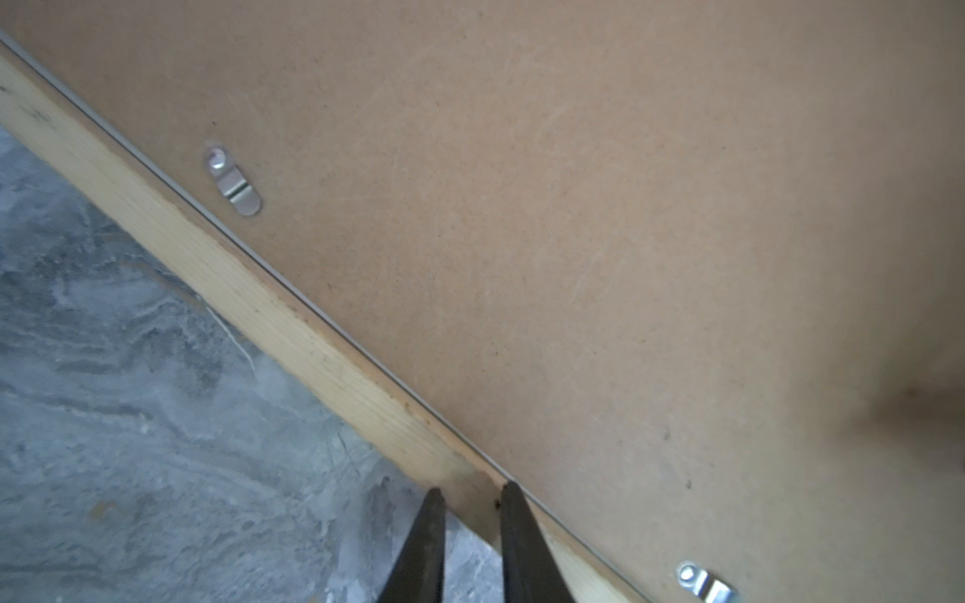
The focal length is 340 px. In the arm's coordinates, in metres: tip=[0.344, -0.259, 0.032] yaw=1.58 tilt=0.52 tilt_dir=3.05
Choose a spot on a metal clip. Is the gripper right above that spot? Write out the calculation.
Metal clip: pixel (236, 189)
Going straight down, the gripper lands at: (468, 498)
Error right in the image ~ -0.072 m
Error up in the image ~ 0.088 m
Image right, in the arm's axes = (cos(yaw), sin(yaw)) = (cos(1.58), sin(1.58)) = (-0.009, 1.000)
Image up, in the arm's axes = (-sin(yaw), cos(yaw)) = (-1.000, -0.009)
Move = error right * image right + error up * image up = -0.072 * (-0.009, 1.000) + 0.088 * (-1.000, -0.009) = (-0.087, -0.073) m
Target = tip + move = (0.344, -0.259) + (-0.087, -0.073) = (0.257, -0.332) m
Length of the move = sqrt((-0.087)**2 + (-0.073)**2) = 0.114 m
Lined up (within 0.02 m)? 0.114 >= 0.02, so no
